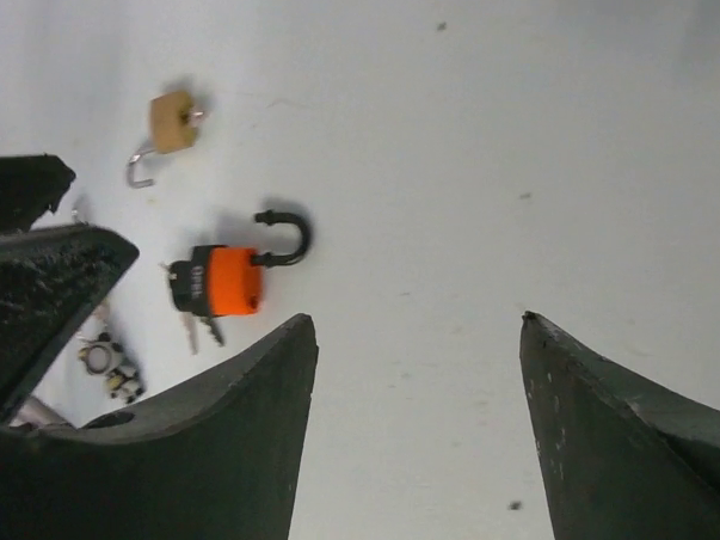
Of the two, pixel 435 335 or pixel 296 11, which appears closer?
pixel 435 335

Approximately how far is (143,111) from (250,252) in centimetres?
14.6

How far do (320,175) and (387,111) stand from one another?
0.055 meters

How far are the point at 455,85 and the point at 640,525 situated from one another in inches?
8.88

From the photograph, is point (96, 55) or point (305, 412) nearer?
point (305, 412)

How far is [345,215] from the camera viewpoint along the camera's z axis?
296 mm

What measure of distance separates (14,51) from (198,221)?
26.1 cm

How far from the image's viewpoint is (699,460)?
5.1 centimetres

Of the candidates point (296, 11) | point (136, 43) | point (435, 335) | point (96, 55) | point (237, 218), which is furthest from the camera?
point (96, 55)

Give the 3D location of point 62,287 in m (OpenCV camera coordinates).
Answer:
(-0.070, 0.004, 0.131)

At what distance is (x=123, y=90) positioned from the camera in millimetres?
394

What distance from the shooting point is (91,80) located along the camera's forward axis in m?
0.415

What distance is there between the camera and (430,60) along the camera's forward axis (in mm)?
259

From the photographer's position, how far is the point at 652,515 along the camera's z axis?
0.207ft

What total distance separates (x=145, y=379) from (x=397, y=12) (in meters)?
0.319

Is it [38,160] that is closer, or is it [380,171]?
[38,160]

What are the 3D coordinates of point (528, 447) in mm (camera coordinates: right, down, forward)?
(84, 88, 248)

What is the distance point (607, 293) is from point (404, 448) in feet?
0.466

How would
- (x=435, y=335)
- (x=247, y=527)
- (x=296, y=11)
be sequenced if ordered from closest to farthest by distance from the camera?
(x=247, y=527) < (x=435, y=335) < (x=296, y=11)

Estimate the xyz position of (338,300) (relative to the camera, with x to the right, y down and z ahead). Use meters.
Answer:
(-0.011, 0.018, 0.304)

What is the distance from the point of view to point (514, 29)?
234 mm

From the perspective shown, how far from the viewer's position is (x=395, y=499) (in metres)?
0.296

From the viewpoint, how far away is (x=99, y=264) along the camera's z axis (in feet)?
0.442
